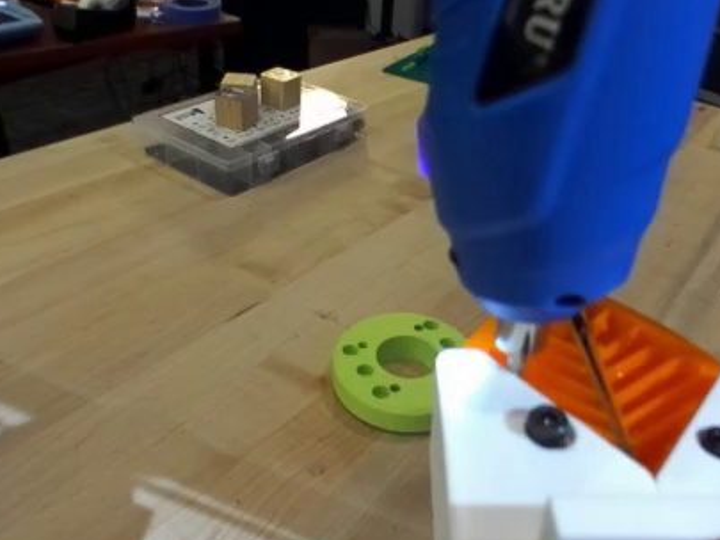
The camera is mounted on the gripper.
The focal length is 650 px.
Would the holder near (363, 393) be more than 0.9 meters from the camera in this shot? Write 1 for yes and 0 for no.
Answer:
0
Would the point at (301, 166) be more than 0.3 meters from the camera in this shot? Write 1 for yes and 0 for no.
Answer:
1
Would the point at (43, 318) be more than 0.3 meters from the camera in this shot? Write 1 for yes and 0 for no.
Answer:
1
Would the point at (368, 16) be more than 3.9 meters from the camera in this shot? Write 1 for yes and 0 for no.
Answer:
0
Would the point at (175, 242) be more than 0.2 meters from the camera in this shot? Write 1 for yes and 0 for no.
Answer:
1
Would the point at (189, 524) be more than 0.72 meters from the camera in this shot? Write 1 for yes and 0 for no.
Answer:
0
